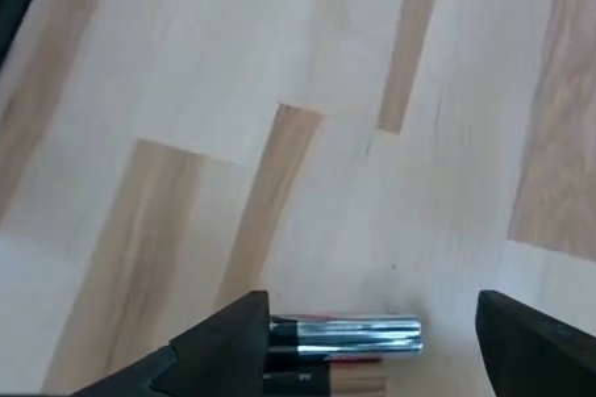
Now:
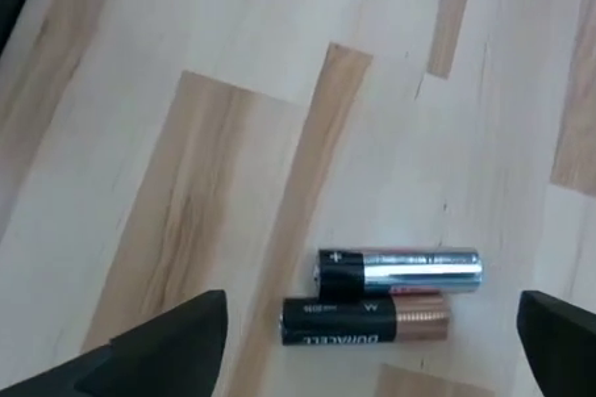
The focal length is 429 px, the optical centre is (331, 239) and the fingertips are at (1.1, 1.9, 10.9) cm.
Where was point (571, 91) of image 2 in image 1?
[532, 139]
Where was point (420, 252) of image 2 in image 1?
[358, 319]
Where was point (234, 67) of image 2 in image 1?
[184, 131]
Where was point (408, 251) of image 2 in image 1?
[346, 317]
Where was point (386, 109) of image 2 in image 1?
[334, 168]
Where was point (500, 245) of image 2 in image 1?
[450, 306]
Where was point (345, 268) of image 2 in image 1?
[278, 336]
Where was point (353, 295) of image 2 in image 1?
[288, 363]
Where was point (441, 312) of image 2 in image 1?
[378, 380]
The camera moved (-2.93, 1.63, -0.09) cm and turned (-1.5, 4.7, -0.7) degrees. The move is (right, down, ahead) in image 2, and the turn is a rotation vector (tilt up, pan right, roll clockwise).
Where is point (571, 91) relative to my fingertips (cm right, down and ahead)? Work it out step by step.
In image 1: (532, 139)
Lens distortion: small
Corrected for the turn = (532, 139) rotated by (1.5, -4.7, 0.7) degrees = (493, 133)
Disparity in x = 493 - 571 = -78 px
Pixels from centre = 493 - 331 = 162 px
Depth = (focal length · move right - pixels from centre · move ahead) / disparity = (429 · (-2.93) - 162 · (-0.09)) / (-78) = (-1256.97 - (-14.58)) / (-78) = -1242.39 / (-78) = 15.9 cm
Right of the camera ≈ 9.0 cm
Down from the camera ≈ -5.6 cm
From the fingertips = (right, down, depth) - fingertips = (9.0, -5.6, 15.9) - (1.1, 1.9, 10.9) = (7.9, -7.5, 5.0) cm
If I closed now, would that point be between the fingertips? no
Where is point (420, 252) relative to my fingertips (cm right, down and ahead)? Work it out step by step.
In image 1: (358, 319)
Lens distortion: small
Corrected for the turn = (358, 319) rotated by (1.5, -4.7, 0.7) degrees = (322, 307)
Disparity in x = 322 - 420 = -98 px
Pixels from centre = 322 - 331 = -9 px
Depth = (focal length · move right - pixels from centre · move ahead) / disparity = (429 · (-2.93) - (-9) · (-0.09)) / (-98) = (-1256.97 - 0.81) / (-98) = -1257.78 / (-98) = 12.8 cm
Right of the camera = (x - centre x) · depth / focal length = (420 - 331) · 12.8 / 429 = 2.7 cm
Down from the camera = (y - centre y) · depth / focal length = (252 - 239) · 12.8 / 429 = 0.4 cm
From the fingertips = (right, down, depth) - fingertips = (2.7, 0.4, 12.8) - (1.1, 1.9, 10.9) = (1.6, -1.5, 1.9) cm
If I closed now, would that point be between the fingertips? no
